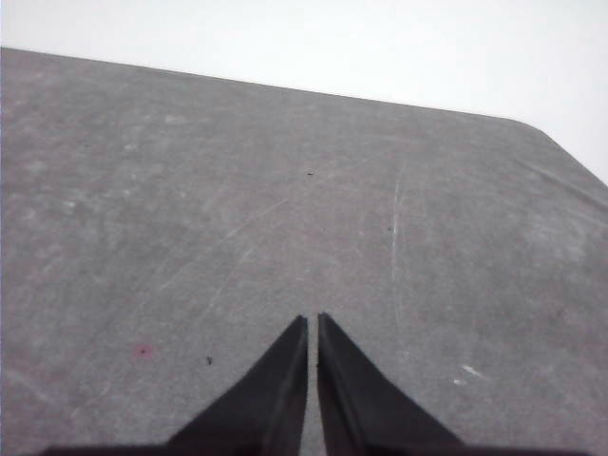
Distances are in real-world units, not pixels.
* **dist point (90,192) to point (220,351):** 20.3 centimetres.
* **depth of point (90,192):** 36.4 centimetres.
* **point (461,31) depth beyond point (220,351):** 38.2 centimetres.
* **depth at point (70,234):** 31.6 centimetres.
* **point (351,389) observed depth:** 8.3 centimetres.
* **point (49,58) z-depth:** 63.9 centimetres.
* **distance camera to point (288,364):** 9.4 centimetres.
